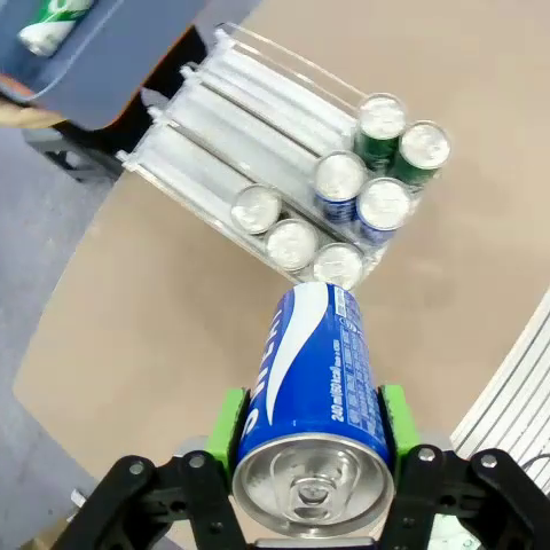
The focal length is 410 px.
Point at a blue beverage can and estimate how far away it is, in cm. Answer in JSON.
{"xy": [312, 476], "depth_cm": 10.8}
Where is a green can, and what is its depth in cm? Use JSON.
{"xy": [380, 115], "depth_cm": 39.0}
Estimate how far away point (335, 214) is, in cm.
45.5
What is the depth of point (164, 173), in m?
0.55
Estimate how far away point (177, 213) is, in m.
0.55
